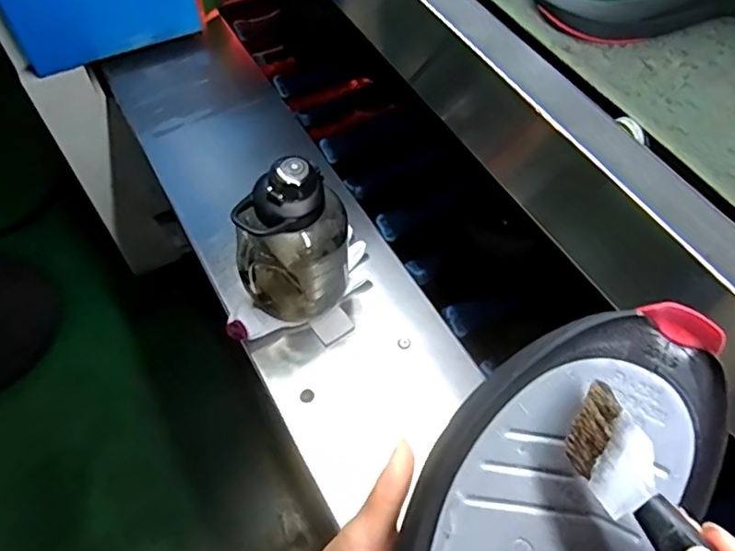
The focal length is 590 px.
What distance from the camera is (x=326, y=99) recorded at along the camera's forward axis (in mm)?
1161

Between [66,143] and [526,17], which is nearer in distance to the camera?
[526,17]

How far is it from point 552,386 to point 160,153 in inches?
30.99

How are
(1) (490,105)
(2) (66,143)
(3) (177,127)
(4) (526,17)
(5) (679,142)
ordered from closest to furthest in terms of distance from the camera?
(5) (679,142)
(4) (526,17)
(1) (490,105)
(3) (177,127)
(2) (66,143)

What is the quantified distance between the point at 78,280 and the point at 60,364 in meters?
0.20

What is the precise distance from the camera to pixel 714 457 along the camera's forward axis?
286 millimetres

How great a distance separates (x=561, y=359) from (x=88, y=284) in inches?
55.67

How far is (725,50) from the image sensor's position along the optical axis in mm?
438

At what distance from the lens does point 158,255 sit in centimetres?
137.8

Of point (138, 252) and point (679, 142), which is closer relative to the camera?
point (679, 142)

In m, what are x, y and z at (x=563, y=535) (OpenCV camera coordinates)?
(0.096, 0.127, 0.295)

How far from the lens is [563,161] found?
2.197ft

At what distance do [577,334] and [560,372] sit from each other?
0.072 ft

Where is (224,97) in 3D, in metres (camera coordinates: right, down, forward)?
(-0.242, -0.306, 1.008)

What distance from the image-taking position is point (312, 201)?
626 millimetres

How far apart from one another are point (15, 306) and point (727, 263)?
1.48 m

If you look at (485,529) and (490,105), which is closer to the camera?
(485,529)

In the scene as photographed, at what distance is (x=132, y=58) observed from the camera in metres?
1.02

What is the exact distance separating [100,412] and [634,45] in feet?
4.59

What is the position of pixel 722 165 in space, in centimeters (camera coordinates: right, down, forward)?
(23.5, -7.3, 37.5)

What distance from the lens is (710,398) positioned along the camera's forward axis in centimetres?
28.8

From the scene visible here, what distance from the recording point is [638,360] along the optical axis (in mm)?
294

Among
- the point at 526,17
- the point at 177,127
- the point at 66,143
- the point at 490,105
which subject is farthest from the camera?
the point at 66,143
